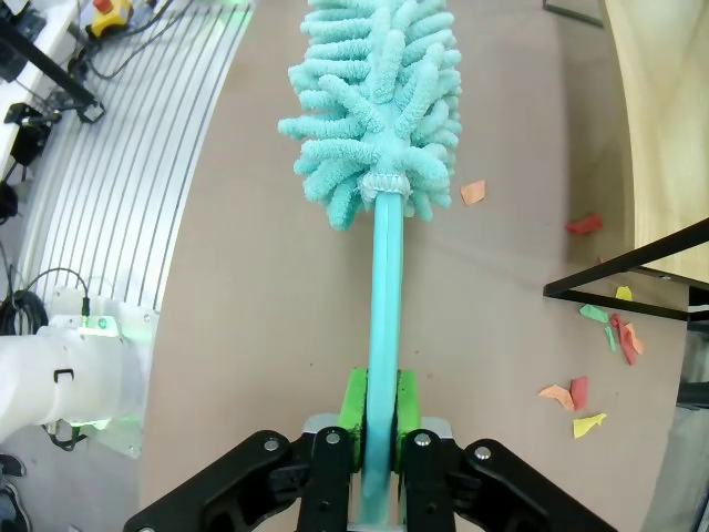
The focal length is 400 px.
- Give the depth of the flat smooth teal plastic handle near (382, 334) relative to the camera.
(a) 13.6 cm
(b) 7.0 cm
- (a)
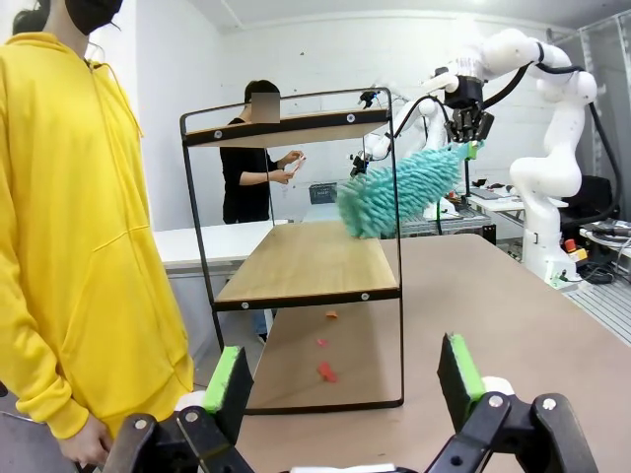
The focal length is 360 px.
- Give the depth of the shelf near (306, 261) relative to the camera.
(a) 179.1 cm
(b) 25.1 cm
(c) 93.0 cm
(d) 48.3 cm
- (d)
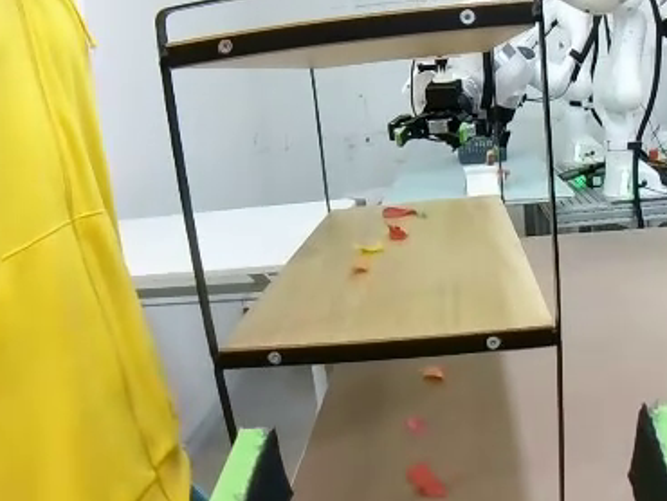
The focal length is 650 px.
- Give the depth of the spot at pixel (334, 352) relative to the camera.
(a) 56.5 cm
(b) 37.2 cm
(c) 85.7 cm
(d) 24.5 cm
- (b)
